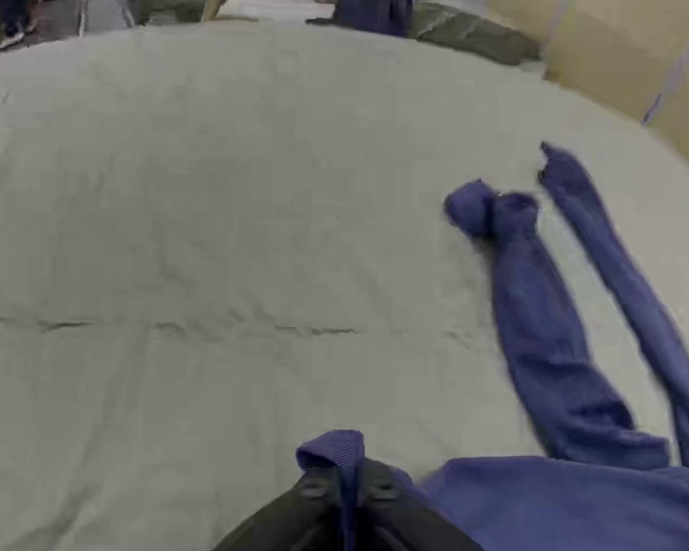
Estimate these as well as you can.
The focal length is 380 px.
Operator: Camera distance of the spot at (521, 120)?
Robot: 21.0 in
Operator: What is the distance between the camera and the spot at (340, 222)?
Robot: 11.3 in
Operator: In three-dimensional space, how far apart are the spot at (333, 99) and the spot at (509, 542)?
Robot: 18.1 in
Operator: How far do you reckon the spot at (520, 364) is from the spot at (340, 222)?
Robot: 6.6 in
Operator: From the camera, how far is the spot at (491, 247)?
Robot: 11.9 in
Operator: Measure how far the spot at (584, 524) and the spot at (491, 247) are from each other.
Robot: 8.8 in
Operator: Do you think the spot at (333, 99) or the spot at (584, 524) is closer to the camera?
Robot: The spot at (584, 524)
